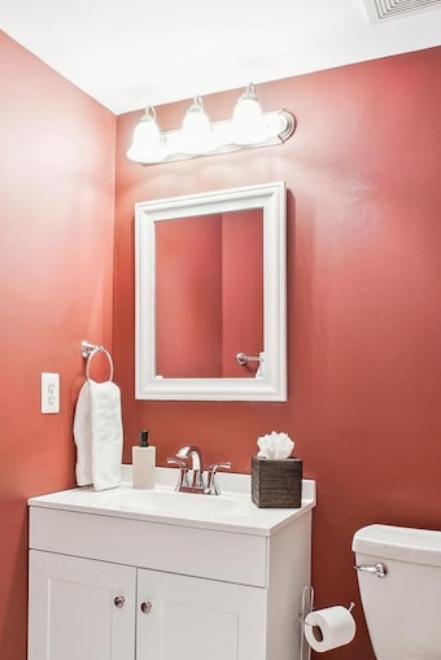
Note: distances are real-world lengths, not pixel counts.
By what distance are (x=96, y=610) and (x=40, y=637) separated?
9.8 inches

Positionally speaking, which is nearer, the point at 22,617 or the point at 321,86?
the point at 22,617

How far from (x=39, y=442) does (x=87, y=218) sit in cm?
86

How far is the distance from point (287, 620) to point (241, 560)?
12.3 inches

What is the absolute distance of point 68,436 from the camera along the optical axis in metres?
2.04

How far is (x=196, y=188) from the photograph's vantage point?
2301mm

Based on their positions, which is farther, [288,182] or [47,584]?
[288,182]

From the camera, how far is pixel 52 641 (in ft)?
5.62

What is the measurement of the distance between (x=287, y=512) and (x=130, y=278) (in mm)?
1124

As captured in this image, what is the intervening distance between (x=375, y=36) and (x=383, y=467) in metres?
1.30

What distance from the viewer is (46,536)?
5.82 feet

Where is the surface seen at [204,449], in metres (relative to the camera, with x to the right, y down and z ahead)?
(-0.06, 0.44, 2.14)

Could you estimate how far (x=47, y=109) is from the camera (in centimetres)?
209

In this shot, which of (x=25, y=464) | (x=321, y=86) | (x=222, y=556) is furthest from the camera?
(x=321, y=86)

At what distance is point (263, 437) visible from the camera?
1.89 meters

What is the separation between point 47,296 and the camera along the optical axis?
1.99 meters

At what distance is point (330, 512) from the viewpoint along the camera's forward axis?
6.33 ft

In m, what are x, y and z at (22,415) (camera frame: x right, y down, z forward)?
(-0.63, 0.27, 1.83)

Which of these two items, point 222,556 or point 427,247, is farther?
point 427,247

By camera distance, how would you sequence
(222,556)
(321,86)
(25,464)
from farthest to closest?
(321,86), (25,464), (222,556)

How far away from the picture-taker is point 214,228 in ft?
7.33

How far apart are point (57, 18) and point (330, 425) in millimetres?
1487

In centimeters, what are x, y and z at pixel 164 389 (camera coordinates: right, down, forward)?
(-21, 23, 222)
